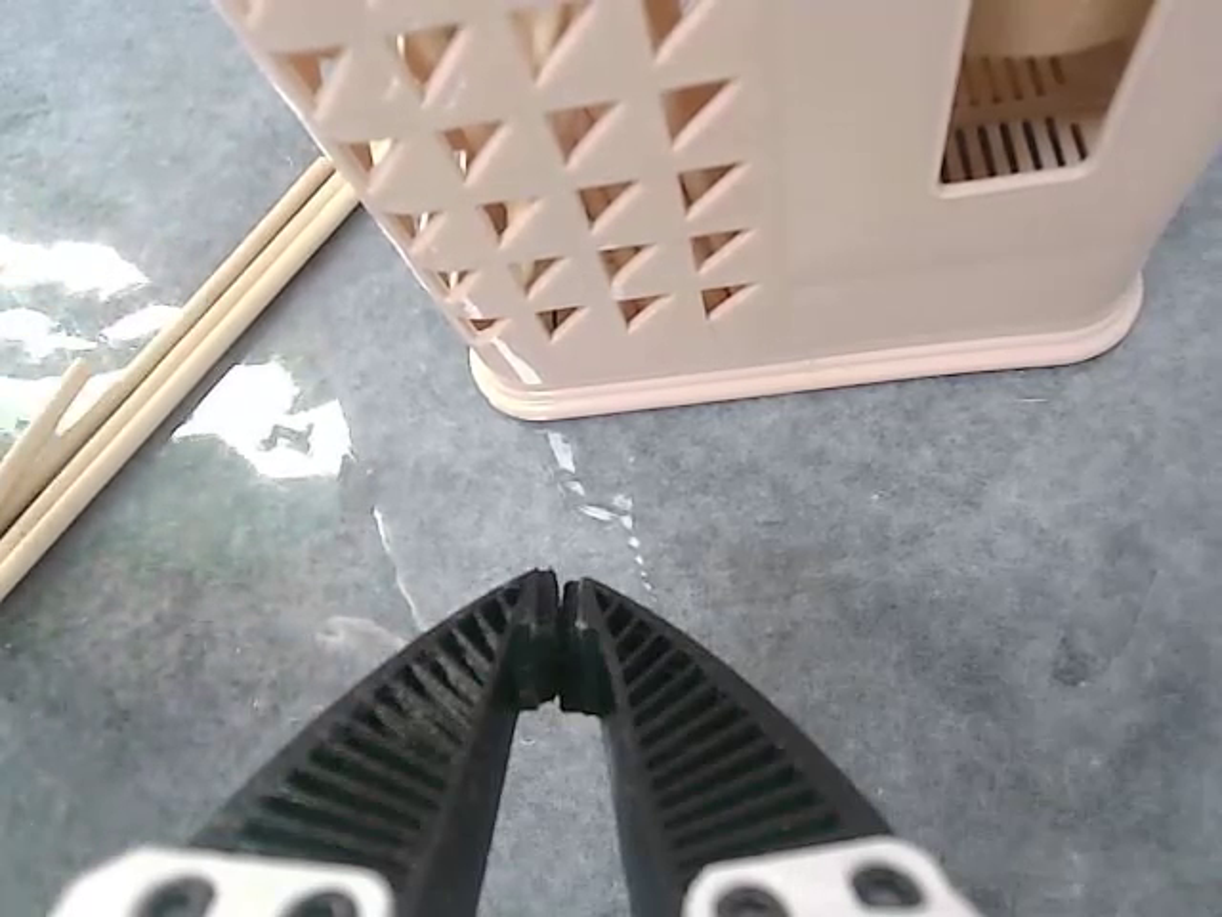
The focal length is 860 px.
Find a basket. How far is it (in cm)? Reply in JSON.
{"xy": [823, 249], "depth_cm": 14.6}
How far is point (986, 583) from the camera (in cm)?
16.5
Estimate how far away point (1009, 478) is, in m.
0.172
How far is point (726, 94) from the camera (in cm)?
11.4
